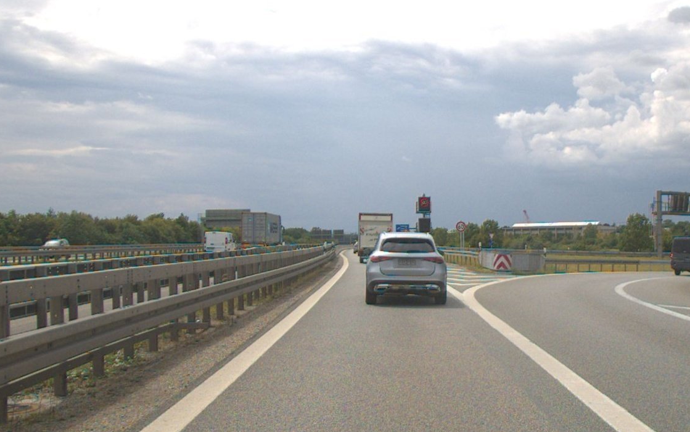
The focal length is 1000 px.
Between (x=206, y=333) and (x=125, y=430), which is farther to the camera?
(x=206, y=333)

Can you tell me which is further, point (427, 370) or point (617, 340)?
point (617, 340)

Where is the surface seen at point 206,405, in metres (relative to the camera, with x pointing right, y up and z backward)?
(-1.25, -1.65, -9.15)

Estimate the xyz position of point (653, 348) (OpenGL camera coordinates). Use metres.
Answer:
(4.31, -1.77, -13.62)

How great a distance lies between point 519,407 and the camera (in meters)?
8.86

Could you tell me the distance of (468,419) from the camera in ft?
27.3

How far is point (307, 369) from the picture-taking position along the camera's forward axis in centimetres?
1155

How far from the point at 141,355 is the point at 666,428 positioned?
24.9 ft

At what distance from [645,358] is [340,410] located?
5387 millimetres

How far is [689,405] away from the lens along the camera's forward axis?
888 centimetres

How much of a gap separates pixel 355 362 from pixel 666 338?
558cm

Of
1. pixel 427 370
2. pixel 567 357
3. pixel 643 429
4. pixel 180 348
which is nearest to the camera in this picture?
pixel 643 429

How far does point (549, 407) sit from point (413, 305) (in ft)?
44.6

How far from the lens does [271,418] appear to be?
8.49 metres

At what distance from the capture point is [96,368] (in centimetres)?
1204

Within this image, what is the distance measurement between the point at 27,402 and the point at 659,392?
6.26 m

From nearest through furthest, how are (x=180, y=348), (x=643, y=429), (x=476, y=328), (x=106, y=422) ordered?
(x=643, y=429) → (x=106, y=422) → (x=180, y=348) → (x=476, y=328)

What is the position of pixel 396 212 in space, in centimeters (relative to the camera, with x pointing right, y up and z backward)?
(331, 22, -6351)

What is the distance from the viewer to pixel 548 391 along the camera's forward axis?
32.5ft

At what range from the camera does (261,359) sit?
41.3 feet

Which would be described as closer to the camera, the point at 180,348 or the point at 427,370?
the point at 427,370

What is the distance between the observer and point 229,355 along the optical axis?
13.4m

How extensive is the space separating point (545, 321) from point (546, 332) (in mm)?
2071
